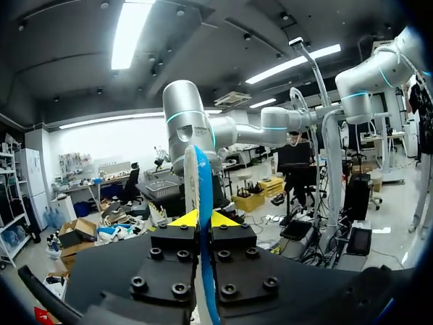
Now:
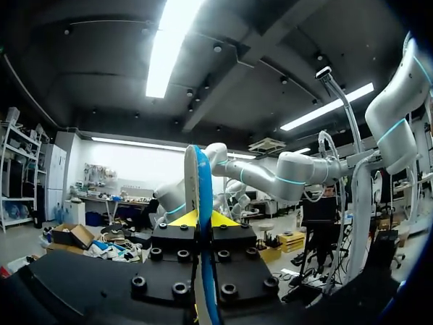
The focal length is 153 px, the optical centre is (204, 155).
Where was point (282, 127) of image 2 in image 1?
[246, 81]
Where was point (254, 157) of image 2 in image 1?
[220, 111]
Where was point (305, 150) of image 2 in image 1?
[271, 100]
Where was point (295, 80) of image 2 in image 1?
[258, 37]
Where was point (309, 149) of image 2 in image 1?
[275, 100]
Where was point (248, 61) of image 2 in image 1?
[212, 22]
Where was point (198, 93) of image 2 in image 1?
[161, 56]
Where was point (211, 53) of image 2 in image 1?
[174, 18]
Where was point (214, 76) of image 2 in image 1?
[177, 38]
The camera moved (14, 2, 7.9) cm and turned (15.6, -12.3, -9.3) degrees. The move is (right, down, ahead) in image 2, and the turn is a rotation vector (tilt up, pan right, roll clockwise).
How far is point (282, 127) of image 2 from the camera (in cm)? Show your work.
Same point in image 1: (246, 81)
Lens distortion: too large to triangulate
Depth by eye ≈ 340.7 cm
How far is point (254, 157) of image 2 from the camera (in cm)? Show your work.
Same point in image 1: (220, 111)
Lens distortion: small
Without the rotation = (220, 111) rotated by (-15.6, 12.3, 9.3) degrees = (257, 159)
Disparity in x = 257 - 254 = 3 px, too small to triangulate
Depth by eye ≈ 601.5 cm
